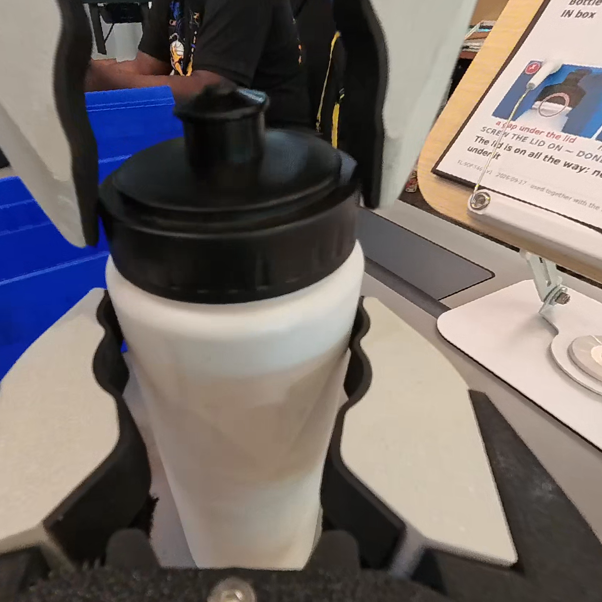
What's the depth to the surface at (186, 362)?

3.6 in

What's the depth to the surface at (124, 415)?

2.9 in

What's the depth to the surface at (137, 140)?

28.8 in

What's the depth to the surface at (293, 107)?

49.2 in

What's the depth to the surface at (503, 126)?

11.8 in

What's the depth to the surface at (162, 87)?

34.6 in

